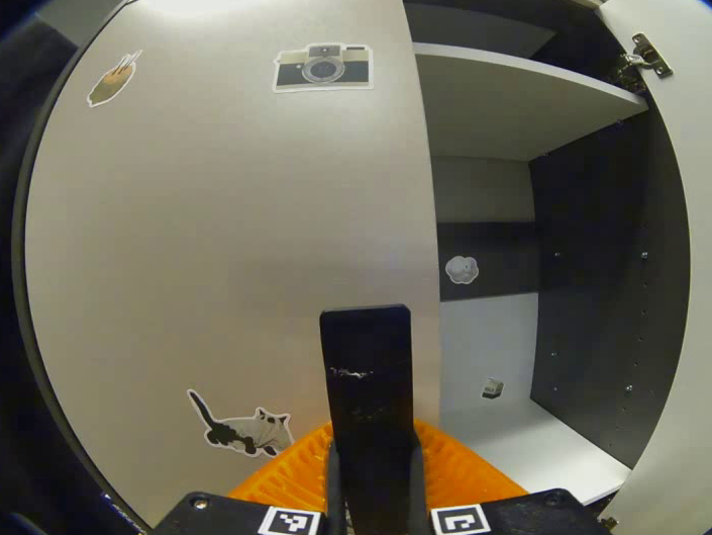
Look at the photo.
Need depth of the spot at pixel <289, 164> from the camera. Answer: 13.0 cm.
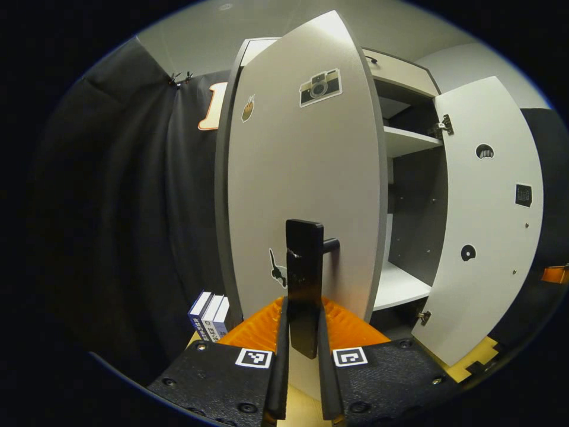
Need depth of the spot at pixel <312, 160> from the camera. Answer: 13.4 cm.
